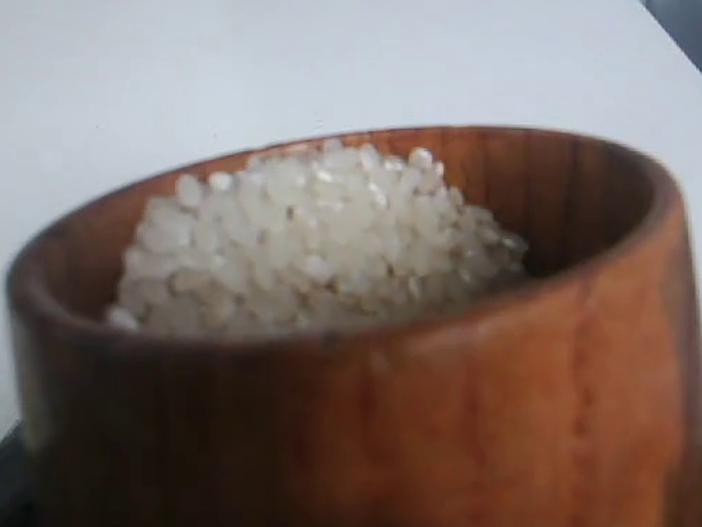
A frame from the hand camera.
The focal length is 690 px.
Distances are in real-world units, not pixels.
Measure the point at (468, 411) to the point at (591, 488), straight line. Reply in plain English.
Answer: The Euclidean distance from the point at (468, 411) to the point at (591, 488) measures 1.6 cm.
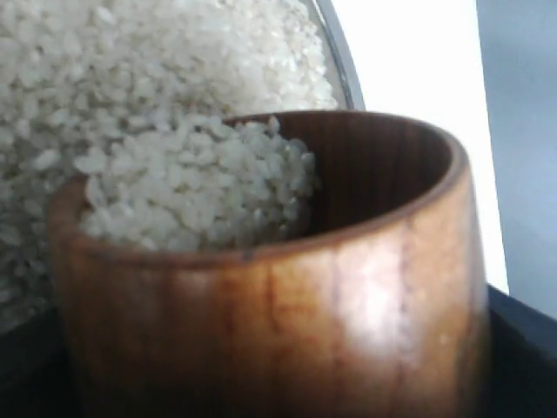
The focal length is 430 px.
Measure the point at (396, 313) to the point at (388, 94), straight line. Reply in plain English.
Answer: The Euclidean distance from the point at (396, 313) to the point at (388, 94) measures 18.0 cm.
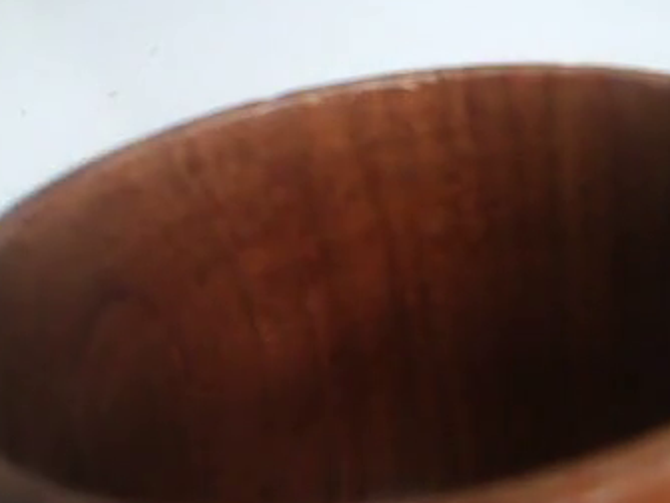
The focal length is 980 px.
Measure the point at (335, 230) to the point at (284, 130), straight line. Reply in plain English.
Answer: The Euclidean distance from the point at (335, 230) to the point at (284, 130) measures 1.3 cm.
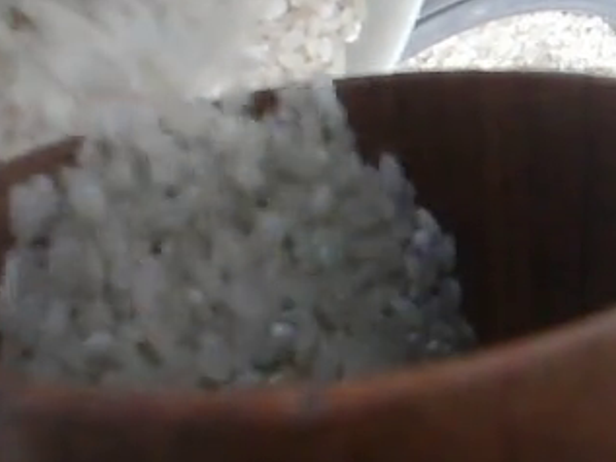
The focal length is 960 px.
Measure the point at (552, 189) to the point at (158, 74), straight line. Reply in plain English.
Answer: The Euclidean distance from the point at (552, 189) to the point at (158, 74) measures 6.0 cm.
